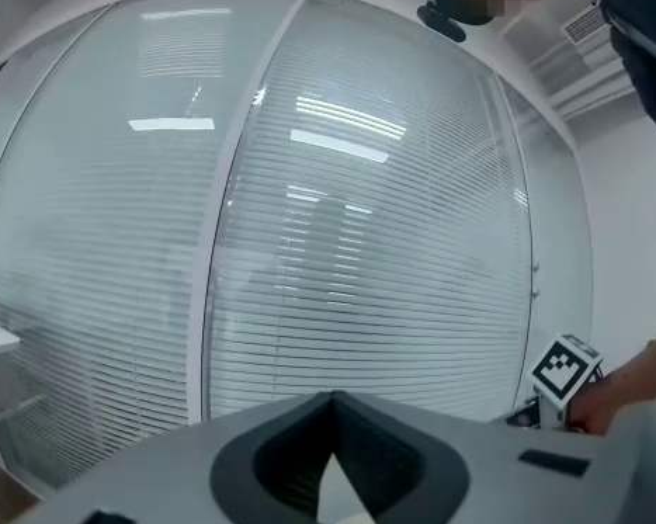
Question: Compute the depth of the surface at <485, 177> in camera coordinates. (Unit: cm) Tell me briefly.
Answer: The depth is 59.9 cm.

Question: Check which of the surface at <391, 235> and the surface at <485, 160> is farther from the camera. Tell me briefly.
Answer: It would be the surface at <485, 160>.

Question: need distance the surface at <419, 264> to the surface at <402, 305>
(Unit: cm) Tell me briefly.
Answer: That's roughly 11.1 cm.

